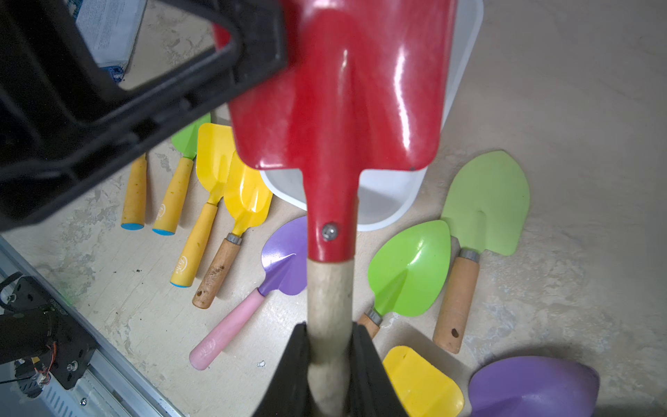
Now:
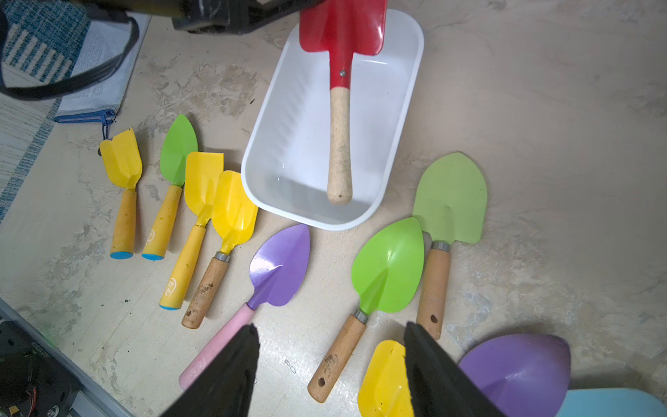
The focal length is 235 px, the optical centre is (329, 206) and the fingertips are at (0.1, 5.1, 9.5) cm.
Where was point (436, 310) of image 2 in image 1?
[459, 323]
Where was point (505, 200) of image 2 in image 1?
[549, 211]
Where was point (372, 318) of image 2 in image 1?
[386, 318]
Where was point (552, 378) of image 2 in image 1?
[574, 406]
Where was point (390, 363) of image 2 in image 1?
[402, 367]
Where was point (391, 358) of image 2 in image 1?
[403, 362]
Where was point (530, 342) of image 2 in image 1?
[555, 367]
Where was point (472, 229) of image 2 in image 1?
[507, 240]
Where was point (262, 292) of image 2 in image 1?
[274, 279]
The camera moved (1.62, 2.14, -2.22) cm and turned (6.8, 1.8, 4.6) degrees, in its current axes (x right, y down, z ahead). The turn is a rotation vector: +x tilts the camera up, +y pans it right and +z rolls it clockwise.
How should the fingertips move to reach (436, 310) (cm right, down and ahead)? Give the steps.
In image 1: (459, 323)
Lens distortion: small
Without the rotation = (459, 323) rotated by (-6.8, -1.8, -4.6) degrees = (468, 346)
Disparity in y = 346 - 310 = 36 px
Pixels from centre = 346 - 206 = 140 px
Depth = (focal length · move down - pixels from centre · move ahead) / disparity = (235 · 2.14 - 140 · (-2.22)) / 36 = (502.9 - (-310.8)) / 36 = 813.7 / 36 = 22.6 cm
Right of the camera ≈ 10.4 cm
Down from the camera ≈ 9.3 cm
Offset = (right, down, depth) - fingertips = (10.4, 9.3, 22.6) - (0.1, 5.1, 9.5) = (10.3, 4.2, 13.1) cm
If I closed now, would that point be between the fingertips? no
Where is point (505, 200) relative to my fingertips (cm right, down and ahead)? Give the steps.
In image 1: (549, 211)
Lens distortion: small
Without the rotation = (549, 211) rotated by (-6.8, -1.8, -4.6) degrees = (537, 221)
Disparity in x = 537 - 505 = 32 px
Pixels from centre = 537 - 329 = 208 px
Depth = (focal length · move right - pixels from centre · move ahead) / disparity = (235 · 1.62 - 208 · (-2.22)) / 32 = (380.7 - (-461.76)) / 32 = 842.46 / 32 = 26.3 cm
Right of the camera = (x - centre x) · depth / focal length = (505 - 329) · 26.3 / 235 = 19.7 cm
Down from the camera = (y - centre y) · depth / focal length = (200 - 206) · 26.3 / 235 = -0.7 cm
Offset = (right, down, depth) - fingertips = (19.7, -0.7, 26.3) - (0.1, 5.1, 9.5) = (19.6, -5.8, 16.8) cm
If I closed now, would that point be between the fingertips? no
